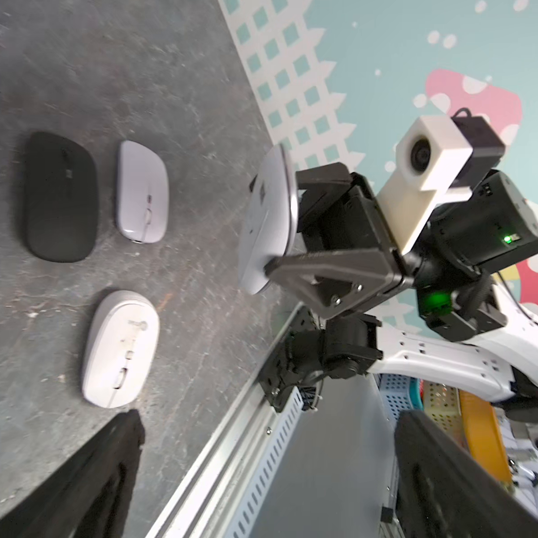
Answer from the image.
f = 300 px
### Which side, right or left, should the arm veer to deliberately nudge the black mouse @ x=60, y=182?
left

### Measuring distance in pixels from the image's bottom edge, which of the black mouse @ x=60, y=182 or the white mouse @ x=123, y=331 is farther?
the black mouse

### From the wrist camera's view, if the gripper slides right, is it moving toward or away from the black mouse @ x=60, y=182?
away from

